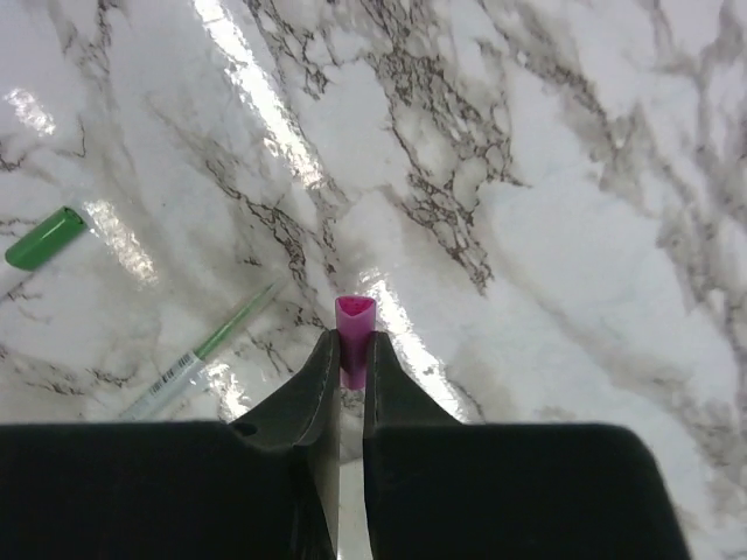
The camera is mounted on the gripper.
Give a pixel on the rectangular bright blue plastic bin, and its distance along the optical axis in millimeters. not found
At which pixel can you see the pink cap, and how far away, in millimeters? (355,313), 140 mm
